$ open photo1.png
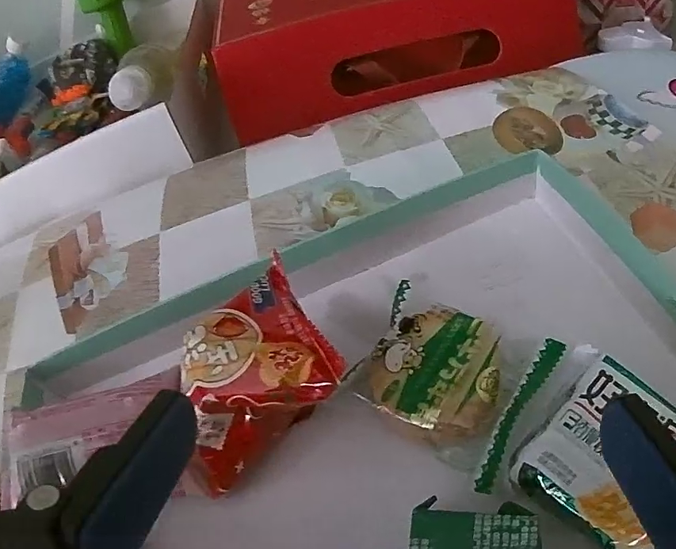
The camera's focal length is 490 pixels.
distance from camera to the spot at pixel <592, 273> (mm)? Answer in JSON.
{"estimate_mm": 204}
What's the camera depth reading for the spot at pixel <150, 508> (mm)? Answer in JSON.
{"estimate_mm": 84}
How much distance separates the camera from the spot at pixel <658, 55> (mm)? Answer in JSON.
{"estimate_mm": 301}
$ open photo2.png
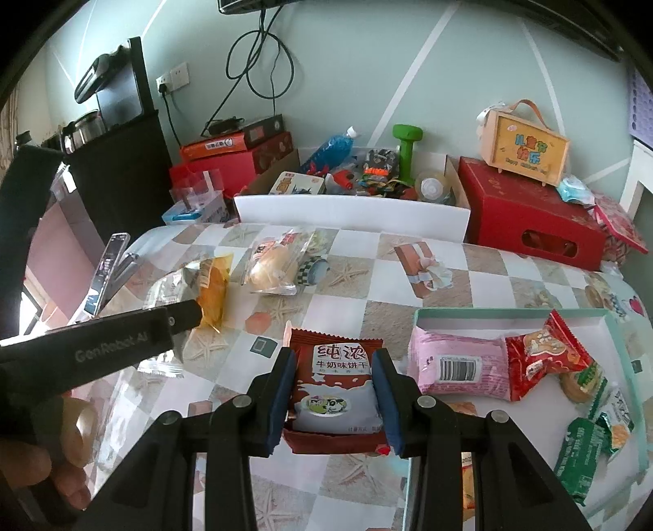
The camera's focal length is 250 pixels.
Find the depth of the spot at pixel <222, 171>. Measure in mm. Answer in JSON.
{"estimate_mm": 516}
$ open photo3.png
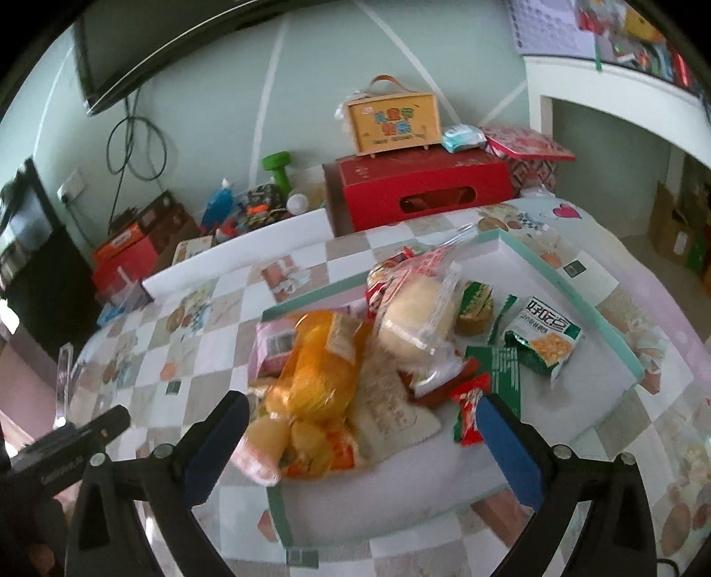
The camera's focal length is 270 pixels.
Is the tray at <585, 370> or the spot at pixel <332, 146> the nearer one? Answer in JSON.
{"estimate": "tray at <585, 370>"}
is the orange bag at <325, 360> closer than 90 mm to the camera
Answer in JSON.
{"estimate": false}
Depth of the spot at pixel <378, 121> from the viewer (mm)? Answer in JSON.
{"estimate_mm": 482}
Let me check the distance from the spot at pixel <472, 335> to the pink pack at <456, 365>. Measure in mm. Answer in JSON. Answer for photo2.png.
{"estimate_mm": 80}
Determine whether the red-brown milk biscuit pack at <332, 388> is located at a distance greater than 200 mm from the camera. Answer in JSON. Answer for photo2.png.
{"estimate": false}
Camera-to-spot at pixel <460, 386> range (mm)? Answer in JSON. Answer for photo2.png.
{"estimate_mm": 162}
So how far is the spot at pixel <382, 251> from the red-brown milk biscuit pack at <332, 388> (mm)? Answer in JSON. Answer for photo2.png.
{"estimate_mm": 249}
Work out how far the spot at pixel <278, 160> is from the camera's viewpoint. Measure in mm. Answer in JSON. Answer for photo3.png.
{"estimate_mm": 548}
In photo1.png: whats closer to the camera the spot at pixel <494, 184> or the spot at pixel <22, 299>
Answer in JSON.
{"estimate": "spot at pixel <494, 184>"}
